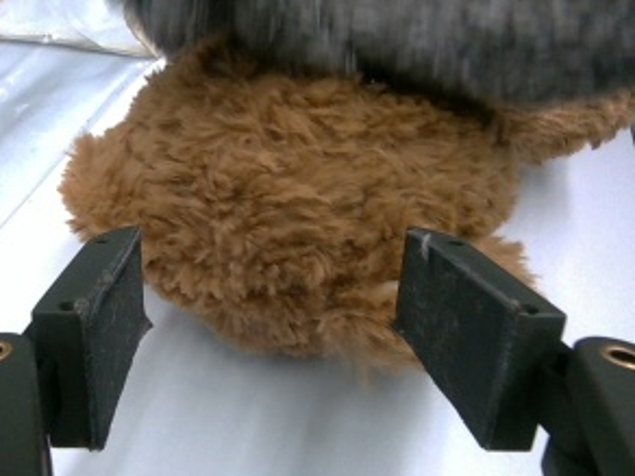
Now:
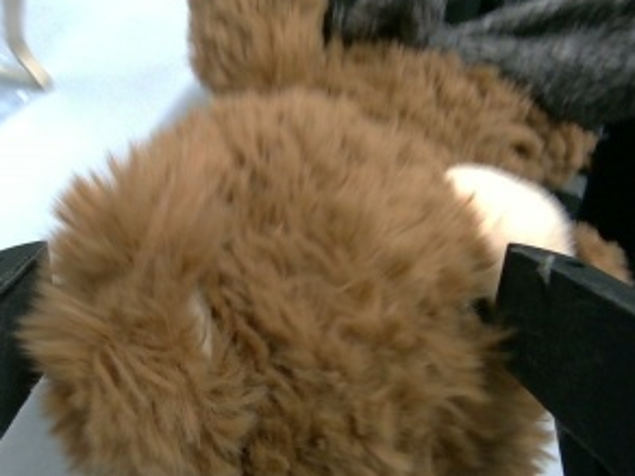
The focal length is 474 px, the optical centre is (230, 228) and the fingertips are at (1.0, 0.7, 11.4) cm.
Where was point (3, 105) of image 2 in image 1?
[126, 74]
